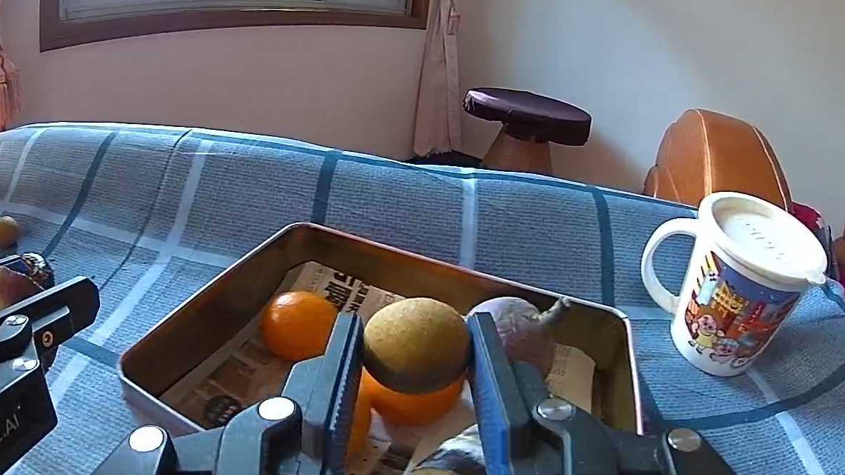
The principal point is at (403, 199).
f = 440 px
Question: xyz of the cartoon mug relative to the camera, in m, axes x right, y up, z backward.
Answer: 0.190, -0.026, -0.184

